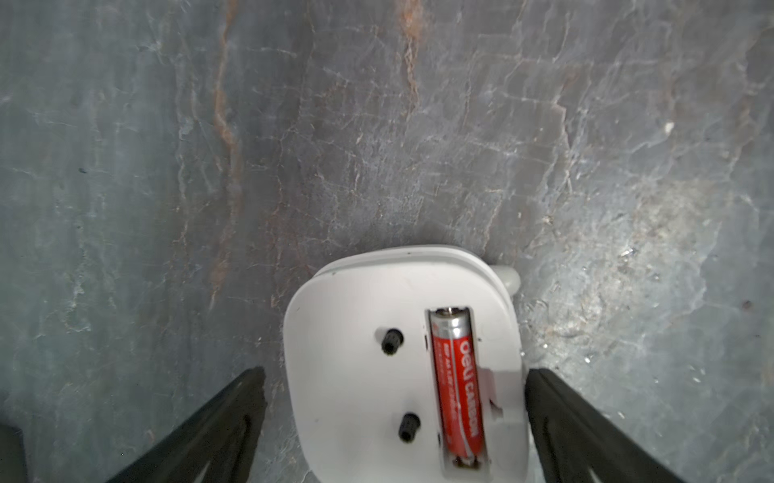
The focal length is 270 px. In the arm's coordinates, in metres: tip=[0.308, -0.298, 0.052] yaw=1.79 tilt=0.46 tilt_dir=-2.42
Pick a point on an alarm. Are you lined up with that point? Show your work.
Alarm: pixel (376, 347)
Going straight down, the gripper lands at: (393, 379)
Error right in the picture: about -0.006 m
Error up in the picture: about 0.011 m
Picture right, in the arm's axes = (cos(yaw), sin(yaw)) = (cos(1.79), sin(1.79)) = (-0.217, 0.976)
Picture up, in the arm's axes = (-sin(yaw), cos(yaw)) = (-0.976, -0.217)
Move = error right * picture right + error up * picture up = -0.006 * (-0.217, 0.976) + 0.011 * (-0.976, -0.217) = (-0.009, -0.008) m
Goal = tip + move = (0.308, -0.298) + (-0.009, -0.008) = (0.299, -0.306) m
Distance to move = sqrt((-0.009)^2 + (-0.008)^2) = 0.012 m
Lined up (within 0.02 m)? 0.012 < 0.02, so yes
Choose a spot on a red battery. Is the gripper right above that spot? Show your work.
Red battery: pixel (459, 385)
Going straight down, the gripper lands at: (393, 379)
Error right in the picture: about 0.024 m
Error up in the picture: about 0.001 m
Picture right, in the arm's axes = (cos(yaw), sin(yaw)) = (cos(1.79), sin(1.79)) = (-0.217, 0.976)
Picture up, in the arm's axes = (-sin(yaw), cos(yaw)) = (-0.976, -0.217)
Move = error right * picture right + error up * picture up = 0.024 * (-0.217, 0.976) + 0.001 * (-0.976, -0.217) = (-0.006, 0.023) m
Goal = tip + move = (0.308, -0.298) + (-0.006, 0.023) = (0.302, -0.275) m
Distance to move = sqrt((-0.006)^2 + 0.023^2) = 0.024 m
Lined up (within 0.02 m)? 0.024 >= 0.02, so no
